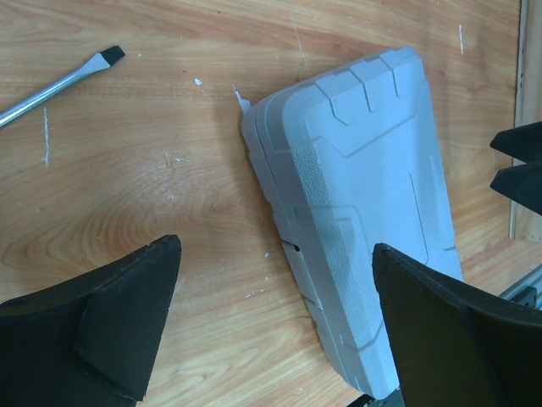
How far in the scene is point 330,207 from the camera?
159mm

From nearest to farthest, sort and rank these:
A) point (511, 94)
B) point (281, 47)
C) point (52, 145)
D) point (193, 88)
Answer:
point (52, 145)
point (193, 88)
point (281, 47)
point (511, 94)

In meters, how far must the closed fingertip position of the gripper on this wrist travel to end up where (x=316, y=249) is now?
0.03

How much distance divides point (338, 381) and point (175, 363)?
0.14m

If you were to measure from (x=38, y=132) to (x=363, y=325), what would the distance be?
17.9 centimetres

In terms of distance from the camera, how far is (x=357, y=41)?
228mm

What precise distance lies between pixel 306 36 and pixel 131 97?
0.375 feet

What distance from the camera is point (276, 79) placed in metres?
0.19

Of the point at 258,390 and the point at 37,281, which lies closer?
the point at 37,281

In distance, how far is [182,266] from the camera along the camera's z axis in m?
0.17

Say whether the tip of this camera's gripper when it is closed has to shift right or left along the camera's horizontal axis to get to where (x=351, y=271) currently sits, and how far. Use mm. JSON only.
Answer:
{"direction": "right", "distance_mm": 39}

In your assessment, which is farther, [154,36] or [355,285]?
[355,285]

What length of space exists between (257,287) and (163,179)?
8.4cm

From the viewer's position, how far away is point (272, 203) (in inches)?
7.06

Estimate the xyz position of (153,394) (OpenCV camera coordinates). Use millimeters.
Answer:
(-62, 94, 164)

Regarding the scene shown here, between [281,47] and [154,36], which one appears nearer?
[154,36]

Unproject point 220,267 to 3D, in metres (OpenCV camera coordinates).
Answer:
(-0.030, 0.033, 0.181)

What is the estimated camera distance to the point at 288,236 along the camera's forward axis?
0.18 meters

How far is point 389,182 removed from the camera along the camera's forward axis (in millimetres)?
183

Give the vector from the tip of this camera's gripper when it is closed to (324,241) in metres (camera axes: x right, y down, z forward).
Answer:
(0.025, -0.001, 0.015)

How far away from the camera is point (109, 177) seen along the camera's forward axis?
0.14 m

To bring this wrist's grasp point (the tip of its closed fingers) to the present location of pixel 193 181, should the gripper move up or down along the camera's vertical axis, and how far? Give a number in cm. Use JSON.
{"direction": "up", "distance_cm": 3.1}

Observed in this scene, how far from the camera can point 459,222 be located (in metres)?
0.34

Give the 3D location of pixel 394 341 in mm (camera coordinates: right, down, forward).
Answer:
(43, 49, 120)

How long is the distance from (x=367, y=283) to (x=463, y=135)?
0.23m

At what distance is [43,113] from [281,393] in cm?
20.5

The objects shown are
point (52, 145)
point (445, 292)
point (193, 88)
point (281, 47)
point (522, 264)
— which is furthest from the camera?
point (522, 264)
